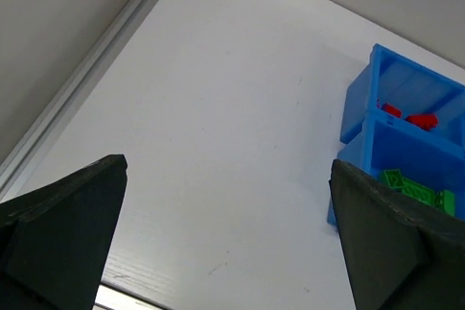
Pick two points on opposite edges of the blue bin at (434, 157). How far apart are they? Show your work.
Actual size ≈ 18.6 cm
Edges: (401, 173), (447, 78)
Size in the image = √((447 - 401)² + (173 - 78)²) = 106 px
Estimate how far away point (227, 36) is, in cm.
69.2
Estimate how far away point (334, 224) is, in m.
0.564
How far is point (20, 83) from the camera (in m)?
0.479
